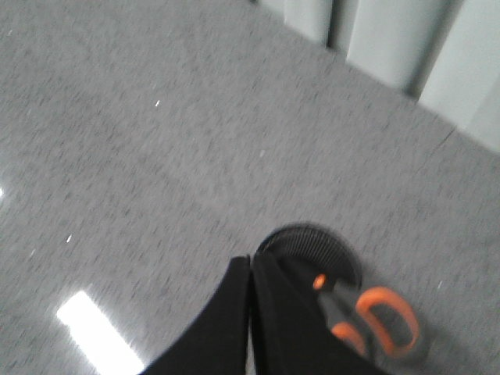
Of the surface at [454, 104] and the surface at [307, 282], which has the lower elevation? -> the surface at [454, 104]
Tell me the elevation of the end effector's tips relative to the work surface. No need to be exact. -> around 29 centimeters
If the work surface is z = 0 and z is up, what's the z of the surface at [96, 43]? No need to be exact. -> around 0 centimeters
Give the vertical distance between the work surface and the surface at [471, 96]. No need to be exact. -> around 5 centimeters
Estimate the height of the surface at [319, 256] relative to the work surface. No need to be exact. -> around 7 centimeters
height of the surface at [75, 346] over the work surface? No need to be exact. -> around 0 centimeters
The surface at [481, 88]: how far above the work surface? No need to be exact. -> around 7 centimeters
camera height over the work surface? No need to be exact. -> around 41 centimeters
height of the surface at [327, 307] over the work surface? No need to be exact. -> around 7 centimeters
